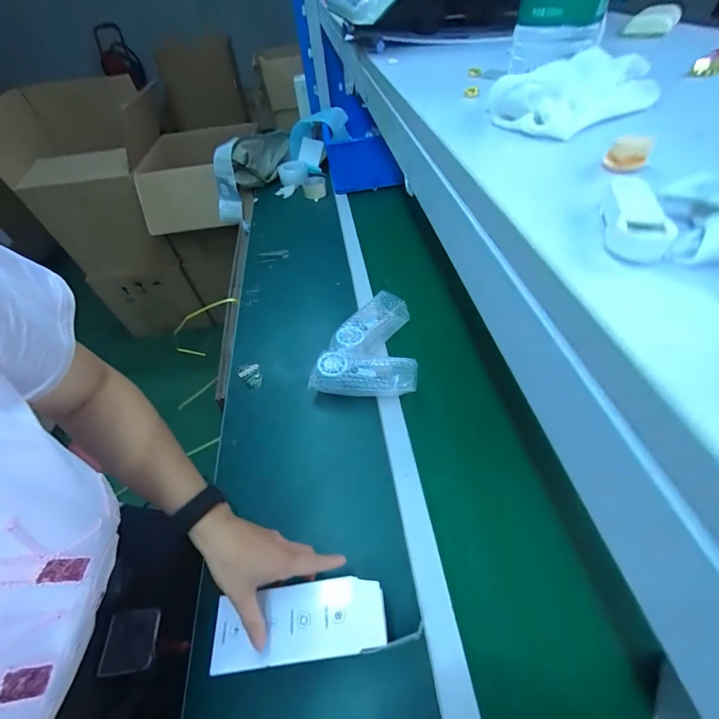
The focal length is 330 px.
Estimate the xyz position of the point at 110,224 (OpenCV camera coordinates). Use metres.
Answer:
(-1.025, -0.555, 1.378)

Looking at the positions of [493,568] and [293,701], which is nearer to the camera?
[293,701]

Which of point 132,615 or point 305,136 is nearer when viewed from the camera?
point 132,615

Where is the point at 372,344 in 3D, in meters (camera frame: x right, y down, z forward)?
(0.028, -0.032, 0.701)

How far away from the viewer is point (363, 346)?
26.65 inches

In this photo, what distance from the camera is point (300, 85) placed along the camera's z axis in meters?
1.19

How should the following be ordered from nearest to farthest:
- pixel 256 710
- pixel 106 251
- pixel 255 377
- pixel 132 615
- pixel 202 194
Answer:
1. pixel 132 615
2. pixel 256 710
3. pixel 255 377
4. pixel 202 194
5. pixel 106 251

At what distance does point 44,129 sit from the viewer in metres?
1.29

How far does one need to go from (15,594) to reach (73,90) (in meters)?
1.73

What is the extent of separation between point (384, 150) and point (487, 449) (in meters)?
0.91

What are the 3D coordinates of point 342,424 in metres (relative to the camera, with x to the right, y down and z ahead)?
(-0.034, 0.126, 0.652)

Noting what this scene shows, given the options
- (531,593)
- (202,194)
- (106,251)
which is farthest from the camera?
(106,251)

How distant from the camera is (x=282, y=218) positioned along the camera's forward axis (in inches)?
44.90

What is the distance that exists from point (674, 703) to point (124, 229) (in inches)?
74.89

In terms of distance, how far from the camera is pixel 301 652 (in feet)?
1.20

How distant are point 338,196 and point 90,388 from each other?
993 millimetres

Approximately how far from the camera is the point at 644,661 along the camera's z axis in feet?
1.30

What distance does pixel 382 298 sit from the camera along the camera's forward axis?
738mm

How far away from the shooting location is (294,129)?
1190mm

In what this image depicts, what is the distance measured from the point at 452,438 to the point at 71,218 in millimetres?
1694

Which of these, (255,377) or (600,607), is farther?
(255,377)

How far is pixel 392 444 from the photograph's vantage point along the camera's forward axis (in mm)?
584

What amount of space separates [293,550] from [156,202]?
1.40m
